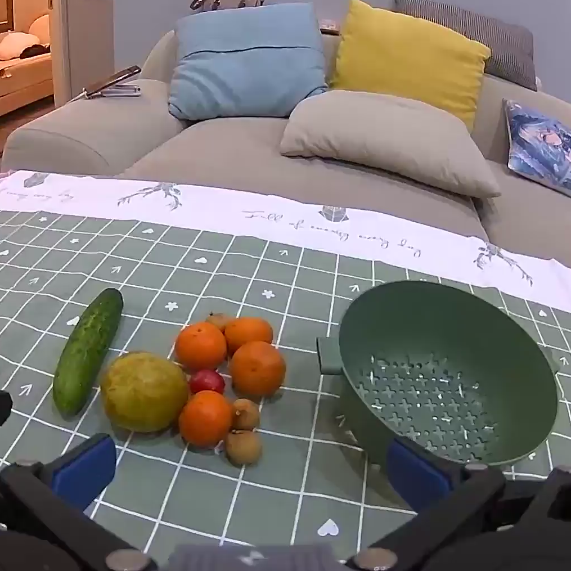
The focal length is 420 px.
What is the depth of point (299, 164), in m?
0.761
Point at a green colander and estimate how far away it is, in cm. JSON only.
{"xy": [435, 367], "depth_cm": 39.7}
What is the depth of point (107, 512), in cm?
27.6
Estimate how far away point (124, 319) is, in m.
0.428
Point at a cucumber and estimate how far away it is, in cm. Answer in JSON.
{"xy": [82, 356], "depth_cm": 34.2}
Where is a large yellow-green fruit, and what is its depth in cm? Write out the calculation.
Location: (144, 390)
Edge pixels: (101, 392), (188, 392)
Apparent size = 188 - 101 = 87 px
Real size: about 6.7 cm
Distance = focal length * real size / apparent size = 420 * 6.7 / 87 = 32.3 cm
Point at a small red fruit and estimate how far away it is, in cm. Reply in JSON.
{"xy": [207, 380], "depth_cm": 34.8}
